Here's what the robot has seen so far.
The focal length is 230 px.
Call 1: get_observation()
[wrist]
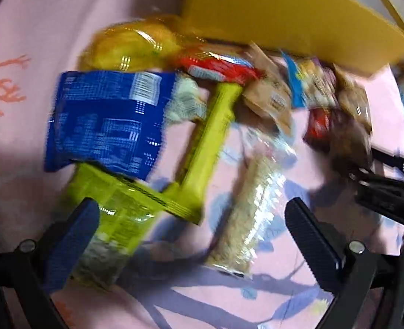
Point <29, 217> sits 151mm from the camera.
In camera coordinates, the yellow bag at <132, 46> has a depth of 170mm.
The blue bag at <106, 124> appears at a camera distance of 145mm.
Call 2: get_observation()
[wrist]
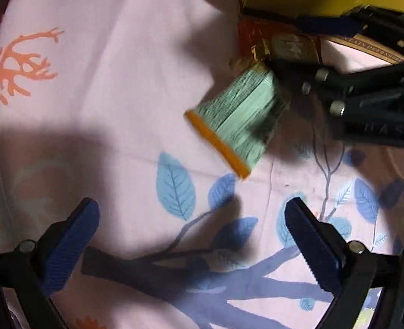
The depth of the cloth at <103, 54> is 163mm.
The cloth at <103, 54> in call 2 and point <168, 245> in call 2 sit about 161mm from each other.
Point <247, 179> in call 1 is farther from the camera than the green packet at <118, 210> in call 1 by 29mm.
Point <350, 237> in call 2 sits 163mm from the camera.
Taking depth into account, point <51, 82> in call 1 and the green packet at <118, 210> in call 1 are 147mm apart.
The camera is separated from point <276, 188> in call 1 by 197mm.
